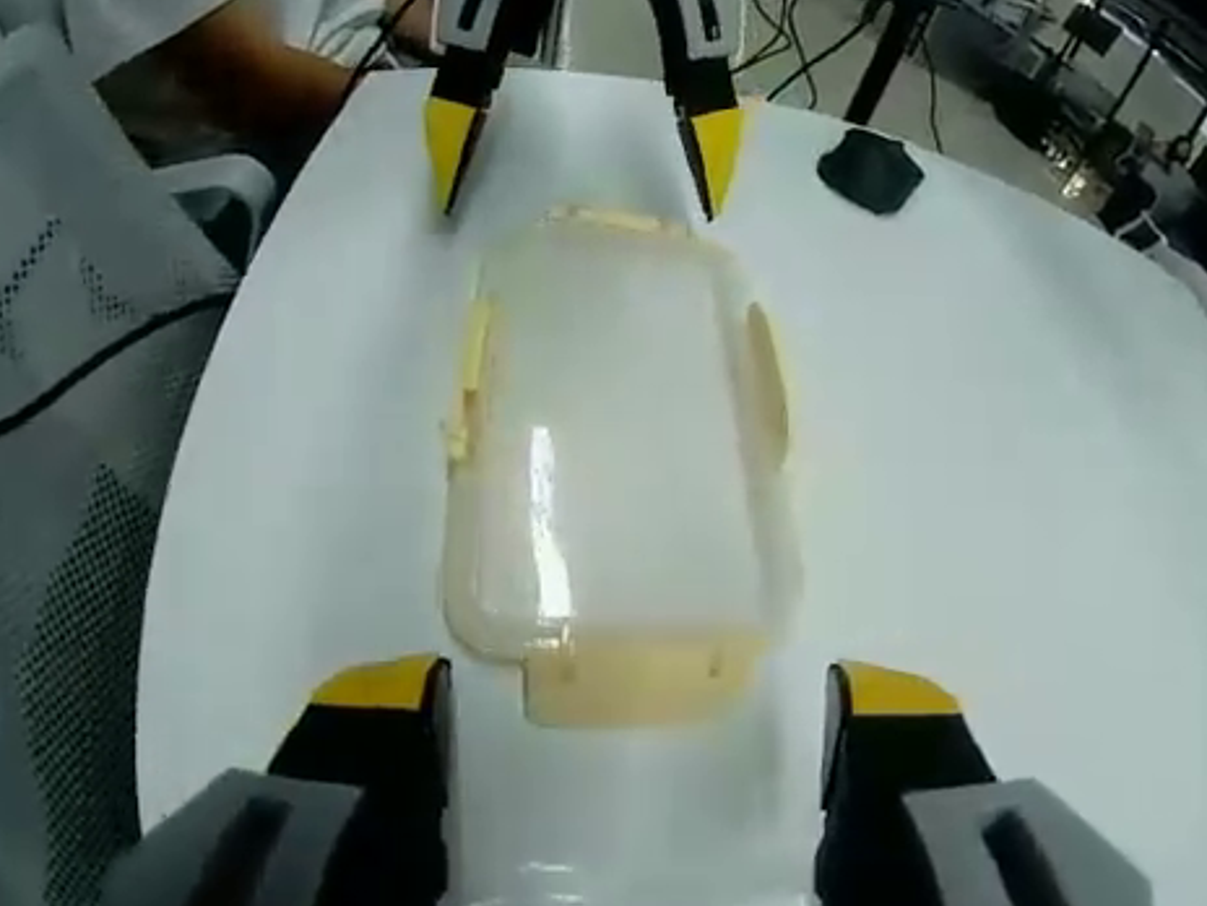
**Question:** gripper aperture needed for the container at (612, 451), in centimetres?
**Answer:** approx. 11.7 cm

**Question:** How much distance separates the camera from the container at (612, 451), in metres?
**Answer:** approx. 0.185 m

